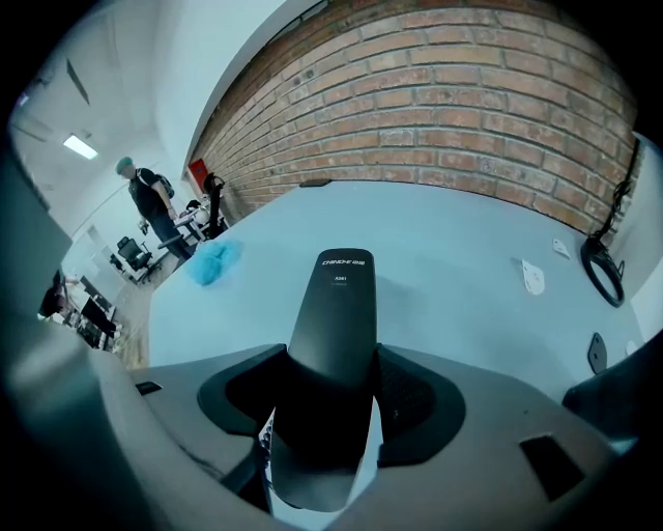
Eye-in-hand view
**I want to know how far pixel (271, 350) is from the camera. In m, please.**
0.079

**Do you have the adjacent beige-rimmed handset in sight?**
No

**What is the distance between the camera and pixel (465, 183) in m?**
0.343

